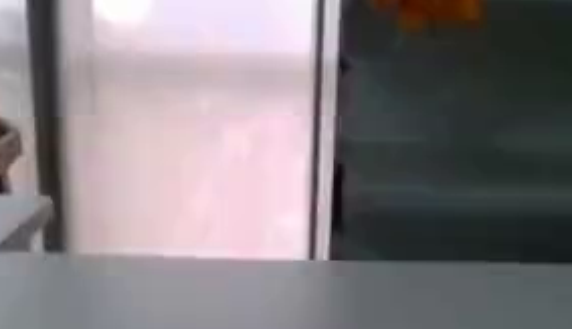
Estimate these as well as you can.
Input: How far off is the point at x=172, y=67 from whoever took this picture, in centimetres? Roughly is fine. Don't use digits.
Output: one hundred seventy-two centimetres
Input: distance from camera to the point at x=122, y=156, in centimetres? Roughly is fine. Don't use digits.
Output: one hundred seventy-seven centimetres
Input: What is the depth value of the point at x=411, y=41, in centimetres? Roughly is fine. Don't use digits.
Output: one hundred forty-eight centimetres
Input: From the camera's point of view, is the point at x=372, y=91 or the point at x=271, y=152 farther away?
Output: the point at x=271, y=152
